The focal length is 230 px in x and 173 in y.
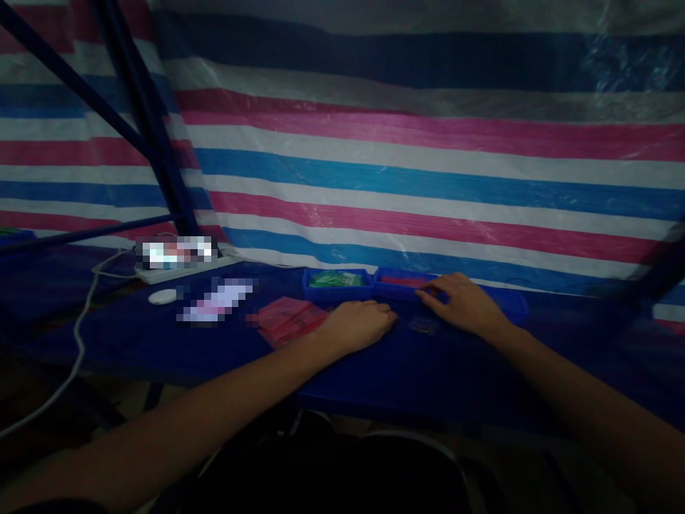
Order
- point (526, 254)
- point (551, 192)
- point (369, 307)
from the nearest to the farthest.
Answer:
point (369, 307)
point (551, 192)
point (526, 254)

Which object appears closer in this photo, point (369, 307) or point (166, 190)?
point (369, 307)

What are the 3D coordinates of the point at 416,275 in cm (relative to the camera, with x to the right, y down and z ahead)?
(17.6, 5.8, 53.9)

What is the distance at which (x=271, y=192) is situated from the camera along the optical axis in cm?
58.5

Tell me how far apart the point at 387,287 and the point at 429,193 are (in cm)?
31.4

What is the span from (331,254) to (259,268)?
229 millimetres

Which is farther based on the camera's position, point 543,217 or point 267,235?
point 267,235

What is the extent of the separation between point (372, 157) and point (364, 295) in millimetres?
407

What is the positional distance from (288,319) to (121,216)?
27.51 inches

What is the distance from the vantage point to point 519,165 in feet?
1.579

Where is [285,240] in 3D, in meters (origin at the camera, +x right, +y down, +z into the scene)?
(-0.160, -0.062, 0.667)

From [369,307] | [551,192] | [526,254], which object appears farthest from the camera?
[526,254]

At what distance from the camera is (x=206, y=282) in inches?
23.74

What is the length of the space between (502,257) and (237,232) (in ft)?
2.437

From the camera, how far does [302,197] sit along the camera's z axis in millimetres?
576

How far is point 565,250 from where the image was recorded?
540 mm

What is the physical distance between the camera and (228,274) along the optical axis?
26.83 inches

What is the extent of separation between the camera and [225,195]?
0.649 metres

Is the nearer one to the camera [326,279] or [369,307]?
[369,307]

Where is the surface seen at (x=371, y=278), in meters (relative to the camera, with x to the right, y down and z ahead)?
(0.064, 0.064, 0.508)

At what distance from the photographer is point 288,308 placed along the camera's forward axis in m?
0.447

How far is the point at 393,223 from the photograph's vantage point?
0.592 metres

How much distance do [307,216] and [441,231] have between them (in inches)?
13.51
